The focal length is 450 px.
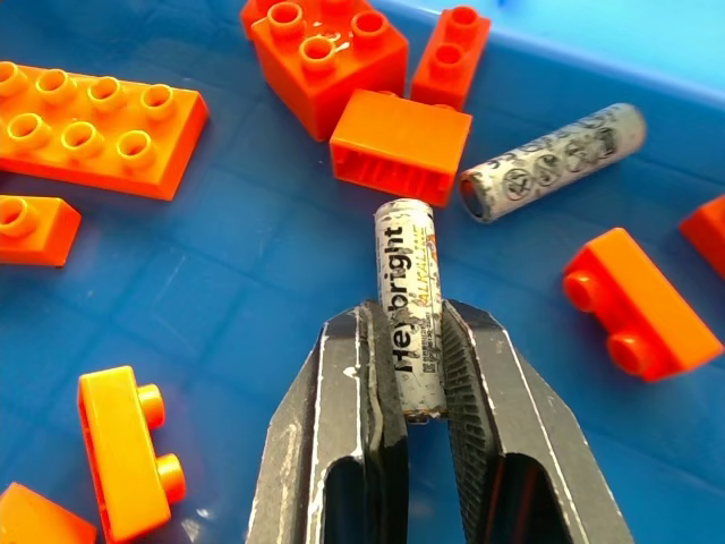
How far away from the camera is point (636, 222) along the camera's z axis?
4.49 inches

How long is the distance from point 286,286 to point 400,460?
57mm

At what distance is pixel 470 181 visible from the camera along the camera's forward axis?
109 mm

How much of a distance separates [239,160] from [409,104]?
4.9 centimetres

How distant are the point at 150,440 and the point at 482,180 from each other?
9.1cm

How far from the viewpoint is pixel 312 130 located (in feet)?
0.405

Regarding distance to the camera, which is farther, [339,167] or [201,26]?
[201,26]

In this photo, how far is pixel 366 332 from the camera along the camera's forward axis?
0.273 feet

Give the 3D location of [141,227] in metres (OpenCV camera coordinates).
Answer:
(-0.056, -0.012, 0.116)

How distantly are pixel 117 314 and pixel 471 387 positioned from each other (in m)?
0.085

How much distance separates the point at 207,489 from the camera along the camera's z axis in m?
0.091

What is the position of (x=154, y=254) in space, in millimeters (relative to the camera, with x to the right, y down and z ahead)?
(-51, -4, 113)

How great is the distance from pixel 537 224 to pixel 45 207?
0.404 ft

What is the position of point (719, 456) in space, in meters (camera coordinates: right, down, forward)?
(0.076, 0.038, 0.092)

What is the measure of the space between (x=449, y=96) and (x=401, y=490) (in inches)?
3.90

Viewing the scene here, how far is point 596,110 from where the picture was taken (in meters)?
0.127

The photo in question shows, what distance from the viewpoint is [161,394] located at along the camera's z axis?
0.099 metres

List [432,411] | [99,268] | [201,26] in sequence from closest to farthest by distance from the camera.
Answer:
1. [432,411]
2. [99,268]
3. [201,26]

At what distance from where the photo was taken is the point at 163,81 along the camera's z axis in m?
0.136

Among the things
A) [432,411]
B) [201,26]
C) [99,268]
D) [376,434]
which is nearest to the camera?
[376,434]

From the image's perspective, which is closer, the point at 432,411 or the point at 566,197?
the point at 432,411

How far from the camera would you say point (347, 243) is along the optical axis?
0.114 meters

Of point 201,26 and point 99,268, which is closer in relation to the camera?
point 99,268
